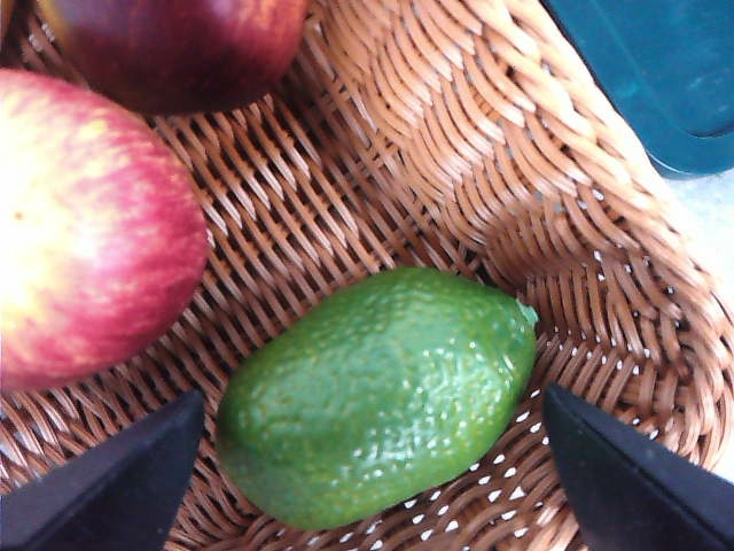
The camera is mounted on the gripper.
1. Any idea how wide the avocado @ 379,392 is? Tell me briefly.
Roughly 0.052 meters.
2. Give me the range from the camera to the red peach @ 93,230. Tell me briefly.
About 0.109 meters.
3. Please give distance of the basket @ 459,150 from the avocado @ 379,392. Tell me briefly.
Somewhere around 0.067 meters.
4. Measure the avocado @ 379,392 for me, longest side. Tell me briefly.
Around 0.087 meters long.
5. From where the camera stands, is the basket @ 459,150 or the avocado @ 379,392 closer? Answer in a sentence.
The avocado is closer to the camera.
